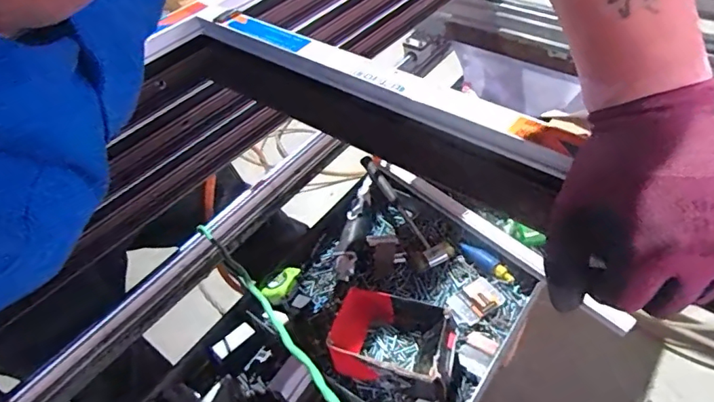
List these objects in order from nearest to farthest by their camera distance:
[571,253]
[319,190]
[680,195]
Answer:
1. [680,195]
2. [571,253]
3. [319,190]

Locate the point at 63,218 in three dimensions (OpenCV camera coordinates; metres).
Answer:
(-0.163, 0.010, 0.281)

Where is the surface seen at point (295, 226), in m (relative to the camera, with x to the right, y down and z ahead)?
(-0.152, 0.063, 1.254)

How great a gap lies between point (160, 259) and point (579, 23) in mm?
1069

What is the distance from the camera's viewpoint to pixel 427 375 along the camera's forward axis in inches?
27.92

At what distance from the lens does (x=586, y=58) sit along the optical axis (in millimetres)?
323

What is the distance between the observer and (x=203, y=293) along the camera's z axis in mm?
1651

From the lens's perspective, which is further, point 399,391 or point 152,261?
point 152,261

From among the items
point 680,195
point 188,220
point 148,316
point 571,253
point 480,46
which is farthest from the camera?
point 480,46

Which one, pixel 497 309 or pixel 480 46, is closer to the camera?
pixel 497 309

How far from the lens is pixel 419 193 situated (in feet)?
3.303

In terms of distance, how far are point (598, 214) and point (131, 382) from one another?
0.906 m

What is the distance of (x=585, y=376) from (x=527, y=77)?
33.40 inches

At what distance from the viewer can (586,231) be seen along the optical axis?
30.7 centimetres

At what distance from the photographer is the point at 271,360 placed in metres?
0.841

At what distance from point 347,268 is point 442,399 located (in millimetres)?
277

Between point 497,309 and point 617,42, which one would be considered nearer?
point 617,42

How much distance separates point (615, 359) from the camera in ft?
4.615

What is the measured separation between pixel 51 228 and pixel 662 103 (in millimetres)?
361

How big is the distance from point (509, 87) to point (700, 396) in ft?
3.192

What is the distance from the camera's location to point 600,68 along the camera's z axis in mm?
316

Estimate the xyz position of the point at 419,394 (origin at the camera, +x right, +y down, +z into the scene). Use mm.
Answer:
(94, 292, 763)

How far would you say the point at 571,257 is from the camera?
31.4cm
